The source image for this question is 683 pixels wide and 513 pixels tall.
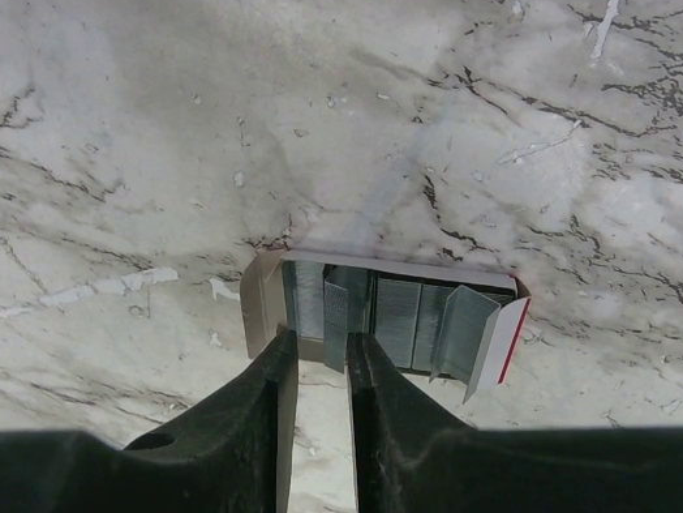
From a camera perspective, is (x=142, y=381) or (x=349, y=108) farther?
(x=142, y=381)

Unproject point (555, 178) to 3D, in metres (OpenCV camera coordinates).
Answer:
(0.053, -0.019, 0.127)

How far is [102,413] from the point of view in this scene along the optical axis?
0.771 feet

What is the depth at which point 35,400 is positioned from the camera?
0.785 feet

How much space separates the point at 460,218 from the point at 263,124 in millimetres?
57

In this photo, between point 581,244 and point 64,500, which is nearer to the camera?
point 64,500

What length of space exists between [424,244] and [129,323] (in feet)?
0.38

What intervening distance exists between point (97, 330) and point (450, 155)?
0.15 m

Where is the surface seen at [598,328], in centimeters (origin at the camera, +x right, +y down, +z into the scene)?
(7.8, 2.2, 15.3)

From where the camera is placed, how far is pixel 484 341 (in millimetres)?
141

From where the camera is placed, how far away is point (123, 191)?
0.15 m

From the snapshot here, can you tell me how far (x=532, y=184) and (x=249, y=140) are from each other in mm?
74

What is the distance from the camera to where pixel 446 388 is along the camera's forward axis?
7.12 inches

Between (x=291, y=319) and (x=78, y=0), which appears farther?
(x=291, y=319)

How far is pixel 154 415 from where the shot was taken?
0.749 ft

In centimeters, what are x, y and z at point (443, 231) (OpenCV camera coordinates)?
(2.8, -0.7, 14.2)

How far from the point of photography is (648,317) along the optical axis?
14.7 cm

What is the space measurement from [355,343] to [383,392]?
35 mm

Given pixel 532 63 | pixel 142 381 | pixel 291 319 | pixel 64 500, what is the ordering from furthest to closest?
pixel 142 381 → pixel 291 319 → pixel 532 63 → pixel 64 500

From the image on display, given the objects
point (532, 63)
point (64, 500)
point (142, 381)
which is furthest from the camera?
point (142, 381)

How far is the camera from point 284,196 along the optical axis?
145 millimetres

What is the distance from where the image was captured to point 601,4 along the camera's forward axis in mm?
103
